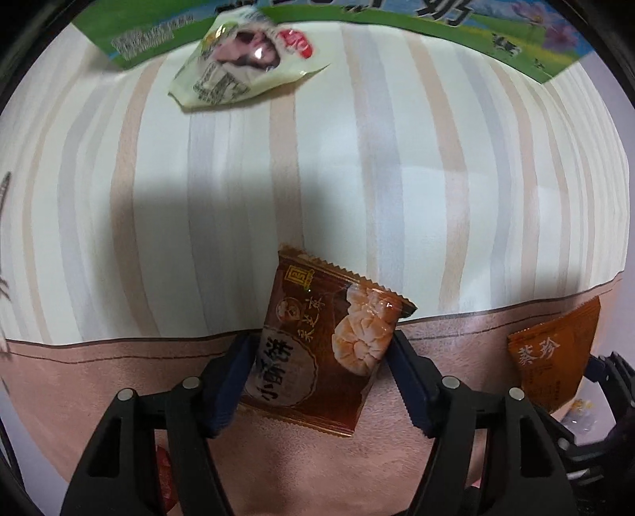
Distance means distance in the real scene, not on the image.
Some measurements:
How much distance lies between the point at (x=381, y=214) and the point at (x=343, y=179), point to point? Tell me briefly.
Around 23 mm.
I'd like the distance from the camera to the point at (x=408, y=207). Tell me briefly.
104 mm from the camera.
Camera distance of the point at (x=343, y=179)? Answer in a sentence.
The depth is 102 mm.
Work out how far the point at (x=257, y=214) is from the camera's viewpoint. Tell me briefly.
Roughly 104 mm from the viewpoint.
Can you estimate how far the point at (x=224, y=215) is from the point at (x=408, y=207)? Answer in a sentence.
My estimate is 84 mm.
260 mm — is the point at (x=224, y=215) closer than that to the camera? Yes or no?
yes
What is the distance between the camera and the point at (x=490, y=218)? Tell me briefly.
Close to 107 mm.
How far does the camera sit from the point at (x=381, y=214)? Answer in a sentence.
The point at (x=381, y=214) sits about 104 mm away.
